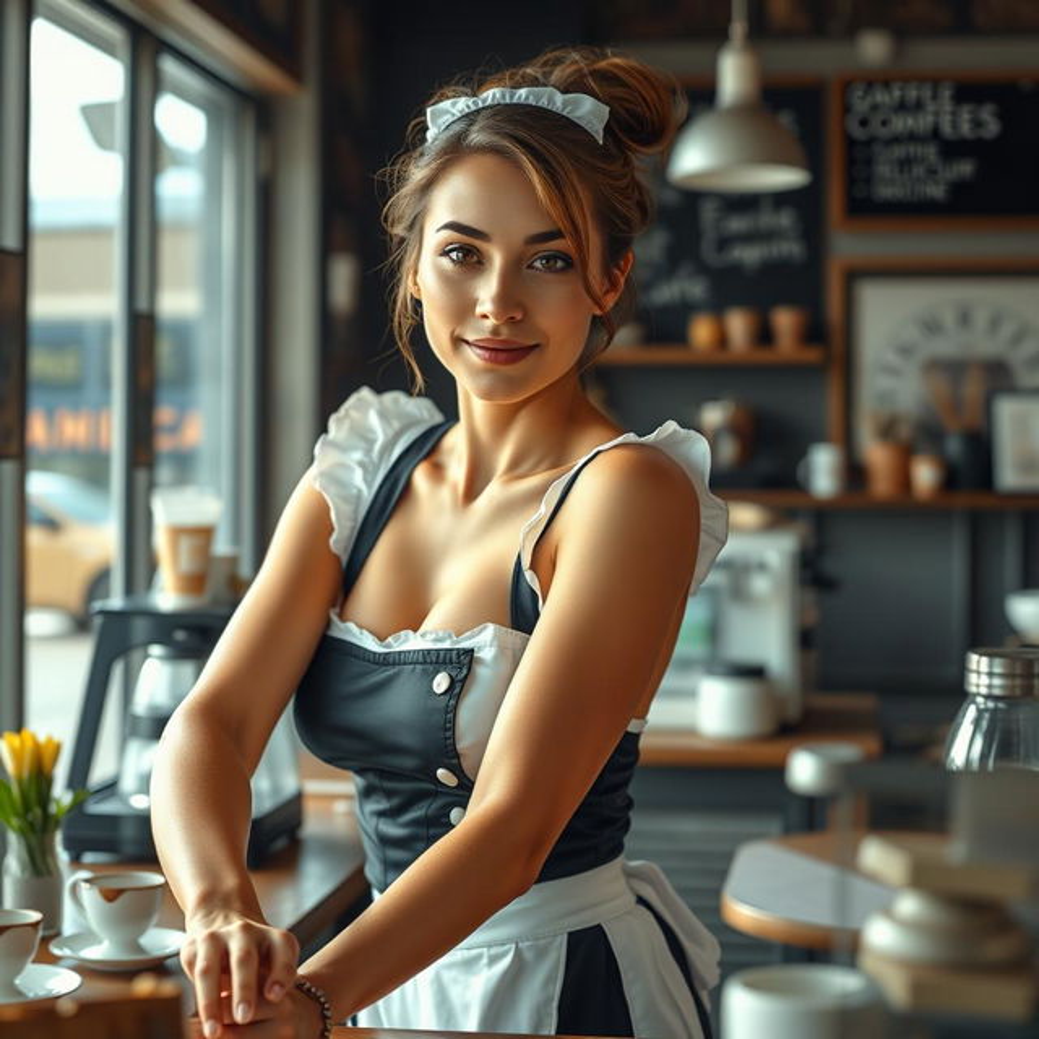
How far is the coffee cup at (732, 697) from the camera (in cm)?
337.9
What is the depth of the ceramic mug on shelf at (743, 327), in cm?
543.0
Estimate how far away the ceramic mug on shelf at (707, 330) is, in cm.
546.5
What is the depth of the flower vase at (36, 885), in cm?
181.8
